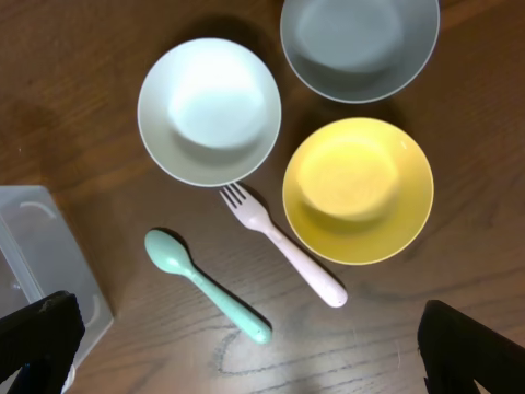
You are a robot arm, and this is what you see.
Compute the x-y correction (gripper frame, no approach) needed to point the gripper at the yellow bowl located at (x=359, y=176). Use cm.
10.3 centimetres to the right, then 4.9 centimetres down
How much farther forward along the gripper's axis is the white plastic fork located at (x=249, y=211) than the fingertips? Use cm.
22.6 centimetres
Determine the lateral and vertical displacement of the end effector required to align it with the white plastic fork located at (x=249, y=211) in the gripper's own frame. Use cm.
0.3 centimetres to the right, then 8.1 centimetres down
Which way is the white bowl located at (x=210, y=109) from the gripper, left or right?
Left
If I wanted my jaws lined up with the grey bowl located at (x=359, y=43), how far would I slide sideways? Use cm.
9.9 centimetres to the right
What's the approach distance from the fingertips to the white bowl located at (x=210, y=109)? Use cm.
26.5 centimetres
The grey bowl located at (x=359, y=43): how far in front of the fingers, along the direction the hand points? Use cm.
27.0 centimetres
